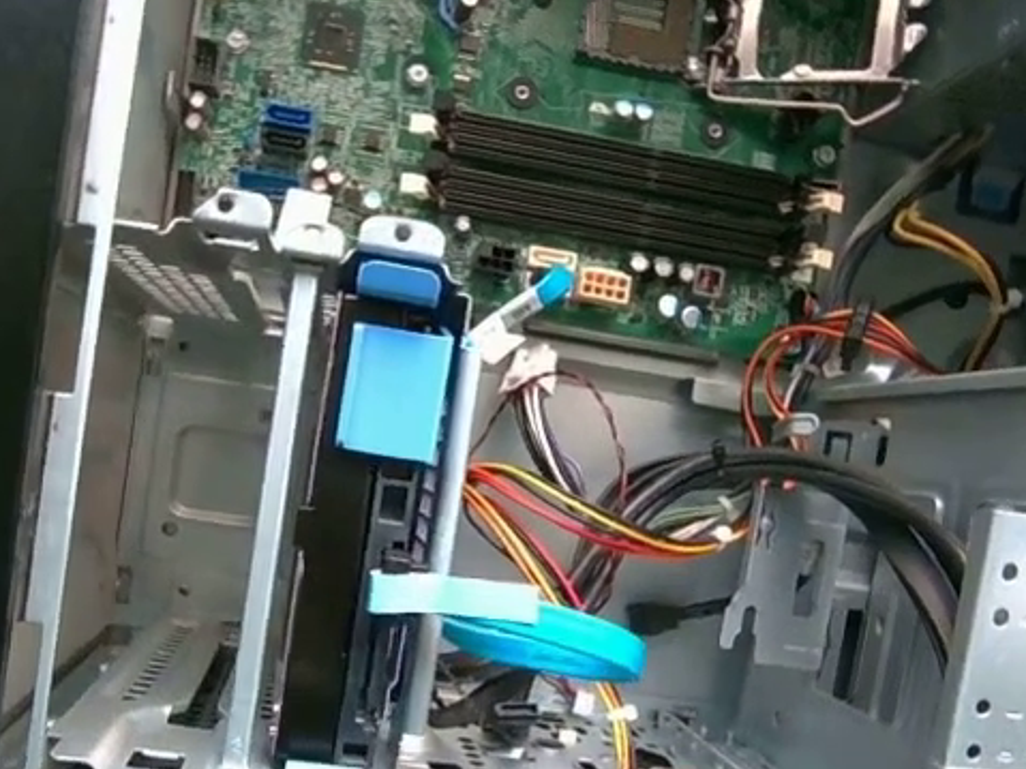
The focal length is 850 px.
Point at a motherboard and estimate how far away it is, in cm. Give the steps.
Location: (521, 108)
Endpoints: (182, 97), (832, 176)
Span in pixels = √((832 - 182)² + (176 - 97)²) = 655 px
Real span ≈ 24.5 cm
Depth = focal length × real span / span in pixels = 850 × 24.5 / 655 = 31.8 cm
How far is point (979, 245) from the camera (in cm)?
33.8
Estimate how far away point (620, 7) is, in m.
0.31
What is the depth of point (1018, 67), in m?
0.27
